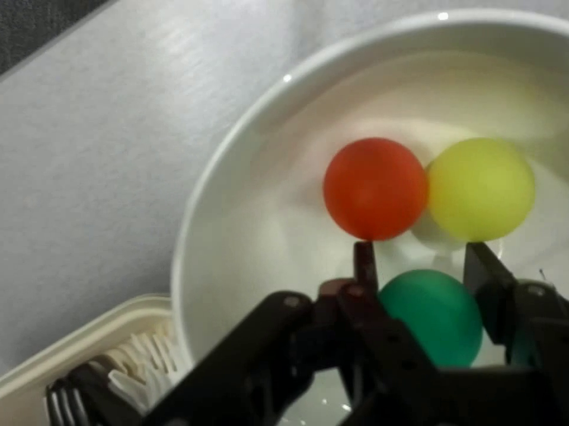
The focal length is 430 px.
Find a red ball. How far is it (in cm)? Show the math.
Location: (376, 189)
Opposite edges: (322, 189), (427, 189)
Size in the image = 427 − 322 = 105 px
Physical size ≈ 4.1 cm
Distance from the camera = focal length × physical size ÷ size in the image = 430 × 4.1 ÷ 105 = 16.8 cm
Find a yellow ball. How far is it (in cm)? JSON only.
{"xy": [481, 189], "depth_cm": 16.5}
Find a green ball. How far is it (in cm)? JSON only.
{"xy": [436, 319], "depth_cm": 15.0}
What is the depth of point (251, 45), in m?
0.18
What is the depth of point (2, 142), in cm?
19.9
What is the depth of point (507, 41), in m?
0.12
